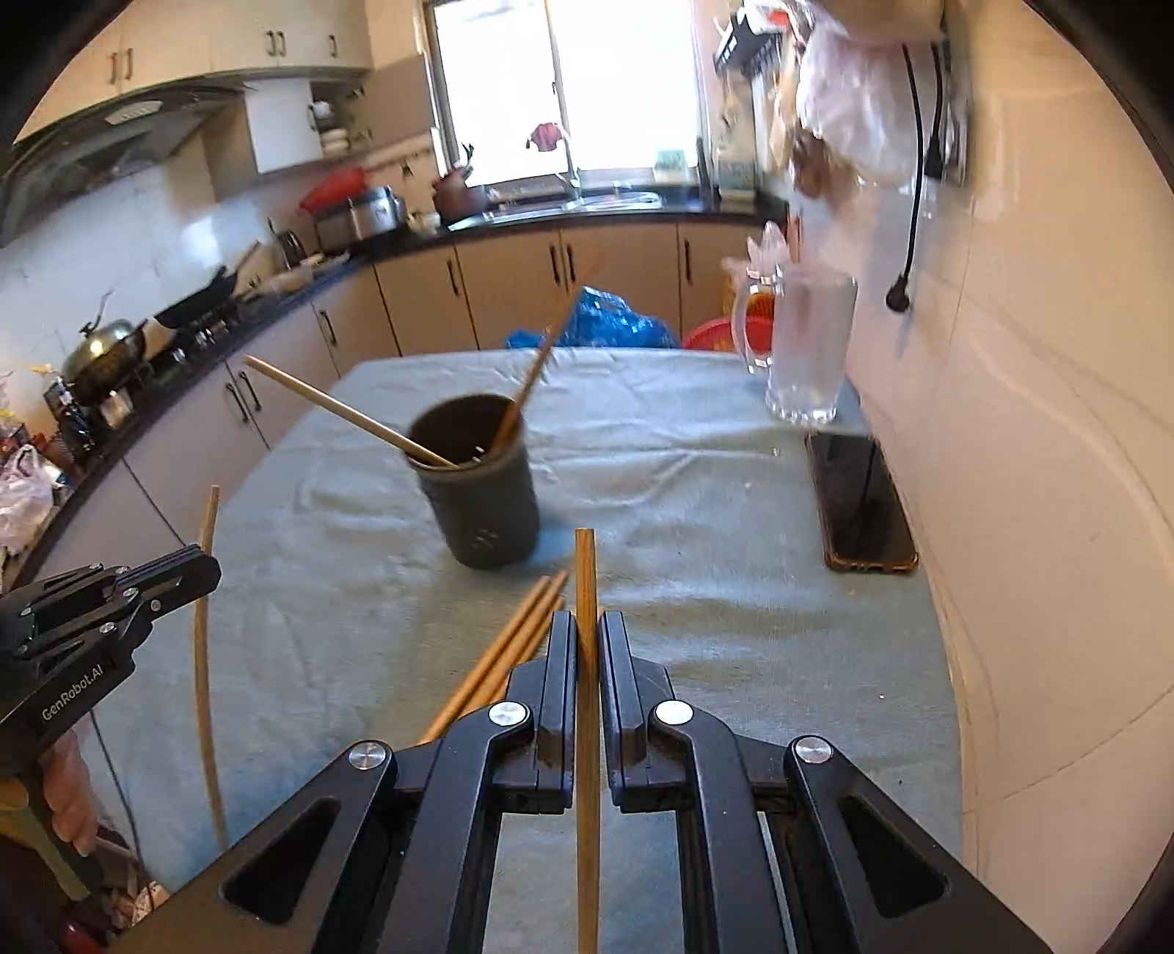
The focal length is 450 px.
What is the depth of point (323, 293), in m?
1.175
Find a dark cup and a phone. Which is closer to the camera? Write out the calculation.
Dark cup: at (483, 501), depth ≈ 27.7 cm
Phone: at (862, 514), depth ≈ 30.8 cm
Comparison: 27.7 < 30.8
Answer: dark cup
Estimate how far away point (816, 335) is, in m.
0.353
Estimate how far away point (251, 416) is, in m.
0.981
